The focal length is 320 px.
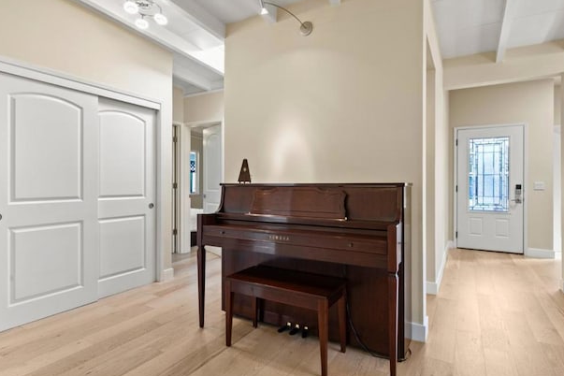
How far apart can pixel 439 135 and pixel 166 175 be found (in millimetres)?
3212

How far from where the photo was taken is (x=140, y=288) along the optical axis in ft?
11.3

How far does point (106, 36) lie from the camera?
10.2ft

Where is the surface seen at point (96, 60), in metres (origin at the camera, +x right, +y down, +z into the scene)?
(-1.76, -1.21, 3.04)

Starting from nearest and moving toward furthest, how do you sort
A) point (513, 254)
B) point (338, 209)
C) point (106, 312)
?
point (338, 209) < point (106, 312) < point (513, 254)

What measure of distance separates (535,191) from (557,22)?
275 cm

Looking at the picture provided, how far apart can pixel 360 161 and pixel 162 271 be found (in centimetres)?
262

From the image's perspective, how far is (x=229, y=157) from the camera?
3.15 m

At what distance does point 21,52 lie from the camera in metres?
2.51

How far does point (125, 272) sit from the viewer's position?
3.36 metres

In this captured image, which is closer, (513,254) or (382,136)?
(382,136)

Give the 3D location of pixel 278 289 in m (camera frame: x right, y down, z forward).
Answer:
(-0.02, 0.64, 2.02)

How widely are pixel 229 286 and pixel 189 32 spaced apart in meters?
2.80

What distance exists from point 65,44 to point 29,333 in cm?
239

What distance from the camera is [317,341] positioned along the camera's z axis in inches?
90.9

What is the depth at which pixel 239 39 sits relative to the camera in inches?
123

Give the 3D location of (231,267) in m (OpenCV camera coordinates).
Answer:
(-0.44, 0.69, 2.79)

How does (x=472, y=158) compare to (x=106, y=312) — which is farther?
(x=472, y=158)

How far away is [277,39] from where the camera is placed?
2904mm

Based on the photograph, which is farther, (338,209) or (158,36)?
(158,36)

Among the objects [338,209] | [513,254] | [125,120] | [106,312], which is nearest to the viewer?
[338,209]

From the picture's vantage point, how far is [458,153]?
5551mm

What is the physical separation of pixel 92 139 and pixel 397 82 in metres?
2.73
